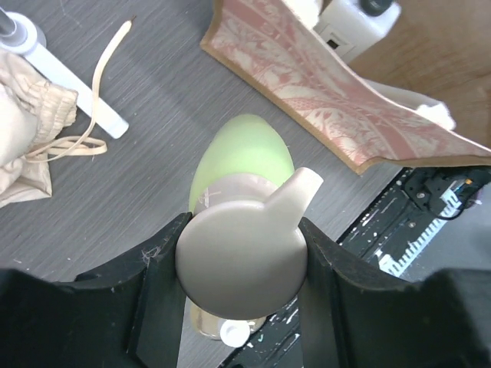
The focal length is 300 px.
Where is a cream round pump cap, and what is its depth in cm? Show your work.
Location: (241, 252)
Endpoints: (237, 200), (283, 305)
Apparent size = sqrt((283 - 237)^2 + (305 - 200)^2) = 115 px
True size: about 4.4 cm
Distance from the camera = focal length * true size / apparent size = 300 * 4.4 / 115 = 11.5 cm
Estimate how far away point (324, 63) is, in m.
0.290
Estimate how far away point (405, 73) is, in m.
0.445
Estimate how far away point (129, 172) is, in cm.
45.0
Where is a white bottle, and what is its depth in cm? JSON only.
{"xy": [350, 26], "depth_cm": 35.7}
